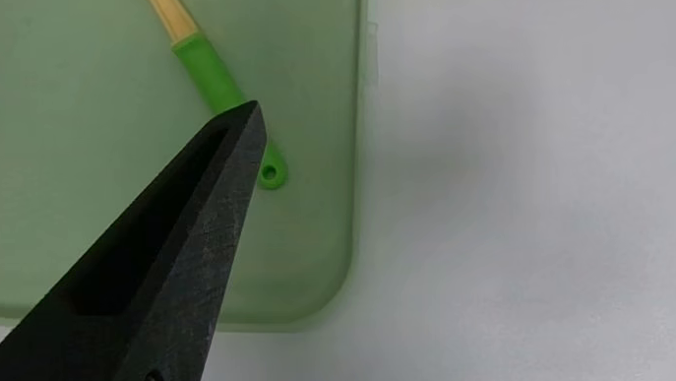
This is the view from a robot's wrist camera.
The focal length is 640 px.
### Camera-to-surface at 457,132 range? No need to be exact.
29cm

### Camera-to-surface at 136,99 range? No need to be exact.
32cm

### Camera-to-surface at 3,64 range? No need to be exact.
33cm

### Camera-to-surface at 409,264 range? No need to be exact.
29cm

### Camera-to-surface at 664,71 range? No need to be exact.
27cm

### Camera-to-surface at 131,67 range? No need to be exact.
32cm

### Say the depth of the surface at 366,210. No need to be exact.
29cm

